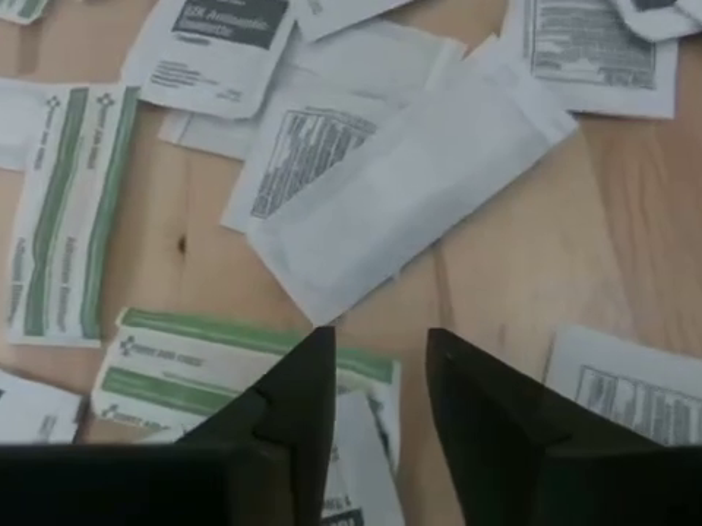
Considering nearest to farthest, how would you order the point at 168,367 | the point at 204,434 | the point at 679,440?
1. the point at 204,434
2. the point at 679,440
3. the point at 168,367

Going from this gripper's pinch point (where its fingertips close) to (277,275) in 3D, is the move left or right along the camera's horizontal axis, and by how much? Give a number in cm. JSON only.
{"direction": "left", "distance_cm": 3.0}

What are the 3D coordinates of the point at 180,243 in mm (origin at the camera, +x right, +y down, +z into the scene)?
(-49, -6, 138)

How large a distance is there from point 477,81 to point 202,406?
4.58 inches

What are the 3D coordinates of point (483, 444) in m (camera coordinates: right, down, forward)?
(0.021, 0.029, 0.076)

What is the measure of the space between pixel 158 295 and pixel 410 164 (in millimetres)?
80

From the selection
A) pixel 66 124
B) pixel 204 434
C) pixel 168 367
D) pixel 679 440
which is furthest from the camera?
pixel 66 124

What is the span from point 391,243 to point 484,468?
0.215 ft

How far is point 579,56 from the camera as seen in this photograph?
0.132 meters

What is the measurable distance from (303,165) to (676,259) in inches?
3.90

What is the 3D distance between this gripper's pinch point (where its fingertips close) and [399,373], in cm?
1.5

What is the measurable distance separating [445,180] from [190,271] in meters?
0.075

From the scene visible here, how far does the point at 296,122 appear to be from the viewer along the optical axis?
0.141 m

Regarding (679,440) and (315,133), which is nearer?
(679,440)

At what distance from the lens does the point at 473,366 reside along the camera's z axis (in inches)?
3.40

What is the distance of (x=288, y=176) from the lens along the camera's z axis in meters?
0.138

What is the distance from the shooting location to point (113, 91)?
154 mm

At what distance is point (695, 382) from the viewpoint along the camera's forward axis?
0.110m

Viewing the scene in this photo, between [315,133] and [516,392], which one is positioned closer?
[516,392]

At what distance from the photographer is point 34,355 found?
0.451 ft

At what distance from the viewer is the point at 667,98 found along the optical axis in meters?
0.126

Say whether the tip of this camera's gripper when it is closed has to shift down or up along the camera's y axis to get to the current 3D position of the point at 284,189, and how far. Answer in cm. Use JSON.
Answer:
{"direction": "up", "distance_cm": 3.9}

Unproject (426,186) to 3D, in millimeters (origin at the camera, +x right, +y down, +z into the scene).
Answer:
(20, -21, 131)

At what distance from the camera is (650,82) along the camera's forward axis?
0.128 m

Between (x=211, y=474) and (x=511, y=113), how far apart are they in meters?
0.124

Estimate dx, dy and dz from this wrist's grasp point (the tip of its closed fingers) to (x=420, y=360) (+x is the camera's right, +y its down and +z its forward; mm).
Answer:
(7, 6, 11)

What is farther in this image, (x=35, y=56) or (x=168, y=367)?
(x=35, y=56)
